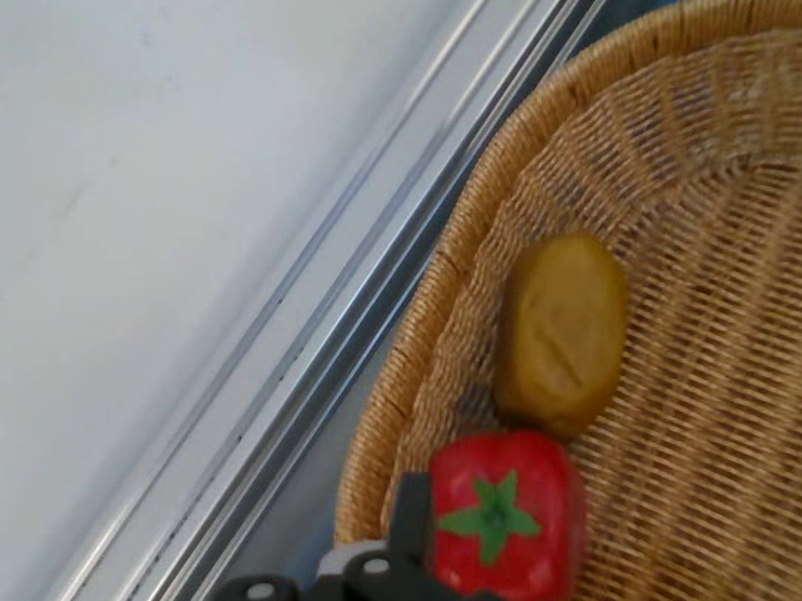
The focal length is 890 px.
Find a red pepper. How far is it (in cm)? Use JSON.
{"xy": [508, 518], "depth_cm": 35.0}
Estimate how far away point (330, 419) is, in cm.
50.0
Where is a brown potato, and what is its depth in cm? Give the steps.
Pixel: (561, 333)
Endpoints: (547, 433), (577, 231)
Size in pixels = sqrt((577 - 547)^2 + (433 - 231)^2) = 204 px
True size ≈ 9.0 cm
Distance from the camera = focal length * true size / size in pixels = 890 * 9.0 / 204 = 39.3 cm
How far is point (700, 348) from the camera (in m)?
0.41
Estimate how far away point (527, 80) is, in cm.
52.5
